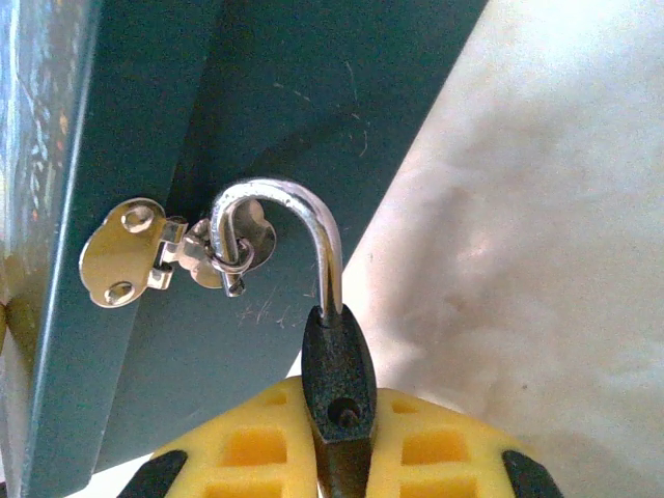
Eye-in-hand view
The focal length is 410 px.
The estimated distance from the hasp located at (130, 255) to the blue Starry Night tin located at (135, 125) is 0.025m.
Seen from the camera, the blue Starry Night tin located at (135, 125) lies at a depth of 0.063m.
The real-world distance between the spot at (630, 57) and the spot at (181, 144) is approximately 0.081m.
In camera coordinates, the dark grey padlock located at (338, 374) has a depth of 0.081m.
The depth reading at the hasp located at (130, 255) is 0.075m.
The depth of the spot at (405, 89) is 0.094m.
